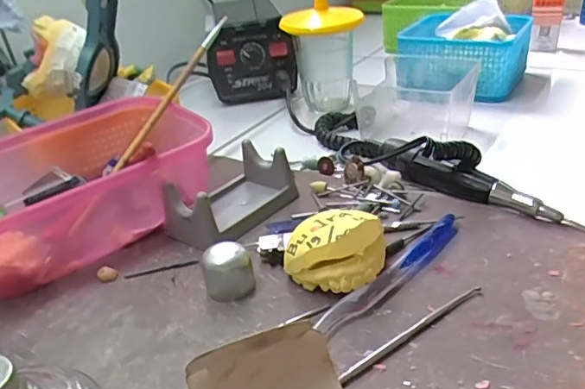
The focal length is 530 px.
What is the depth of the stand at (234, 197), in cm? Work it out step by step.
Edge pixels: (165, 231), (289, 164)
Physical span ≈ 10.7 cm
Span in pixels = √((289 - 165)² + (231 - 164)²) = 141 px
Distance from the camera = focal length · physical span / span in pixels = 530 · 10.7 / 141 = 40.2 cm
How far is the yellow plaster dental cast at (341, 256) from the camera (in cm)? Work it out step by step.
Edge pixels: (284, 252), (385, 252)
Physical span ≈ 6.3 cm
Span in pixels = 385 - 284 = 101 px
Distance from the camera = focal length · physical span / span in pixels = 530 · 6.3 / 101 = 33.1 cm
